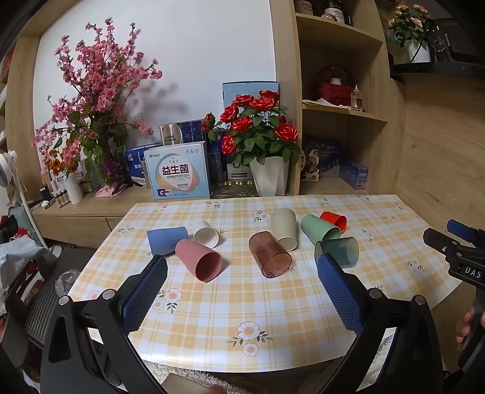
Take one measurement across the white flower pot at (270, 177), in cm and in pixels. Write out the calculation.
Physical span ~ 13.5 cm
Edges: (253, 177), (287, 175)
Span in the image = sqrt((287 - 253)**2 + (177 - 175)**2) = 34 px
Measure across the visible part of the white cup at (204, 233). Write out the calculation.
Physical span ~ 7.6 cm
Edges: (191, 228), (219, 239)
Span in the image = sqrt((219 - 191)**2 + (239 - 228)**2) = 30 px
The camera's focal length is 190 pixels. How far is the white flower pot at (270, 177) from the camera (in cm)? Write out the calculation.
Distance from the camera = focal length * physical span / span in the image = 190 * 13.5 / 34 = 75.4 cm
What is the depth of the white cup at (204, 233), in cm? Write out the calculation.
Distance from the camera = focal length * physical span / span in the image = 190 * 7.6 / 30 = 48.1 cm
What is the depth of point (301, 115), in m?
0.58
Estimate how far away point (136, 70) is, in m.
0.67
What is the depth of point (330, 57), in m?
0.70
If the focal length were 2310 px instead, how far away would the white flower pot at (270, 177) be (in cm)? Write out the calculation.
Distance from the camera = focal length * physical span / span in the image = 2310 * 13.5 / 34 = 917.2 cm
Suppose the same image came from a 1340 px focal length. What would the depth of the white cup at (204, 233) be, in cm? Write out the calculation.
Distance from the camera = focal length * physical span / span in the image = 1340 * 7.6 / 30 = 339.5 cm
